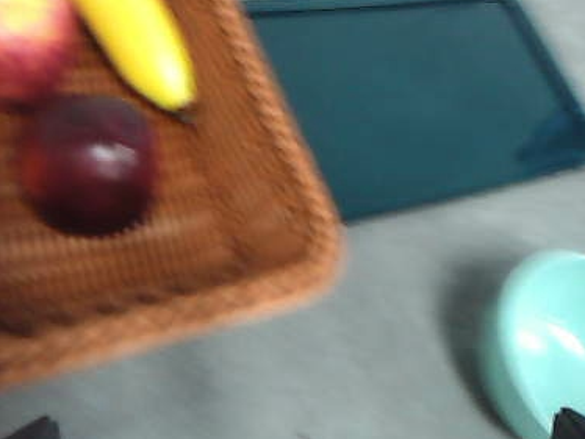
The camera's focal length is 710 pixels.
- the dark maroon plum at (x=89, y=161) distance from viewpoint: 12 in
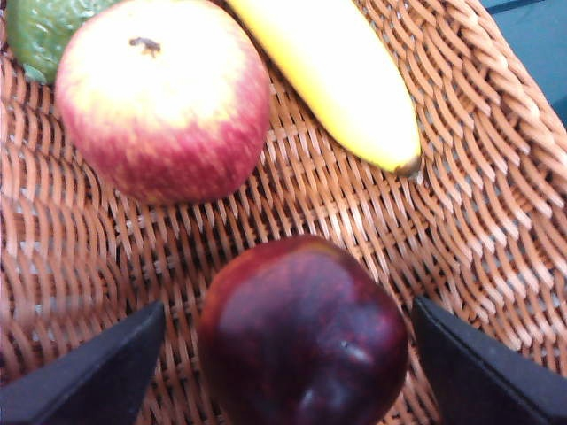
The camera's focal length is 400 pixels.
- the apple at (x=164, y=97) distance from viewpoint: 5 in
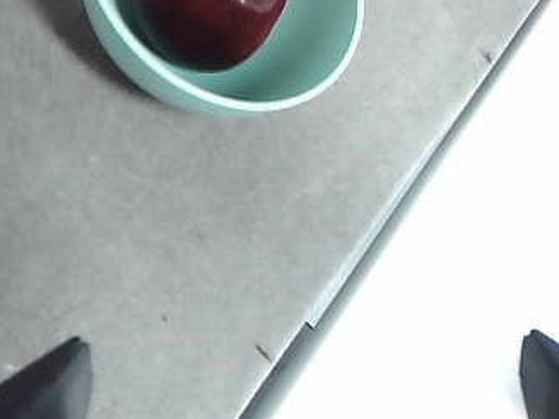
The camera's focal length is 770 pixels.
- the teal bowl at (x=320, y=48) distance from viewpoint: 13 in
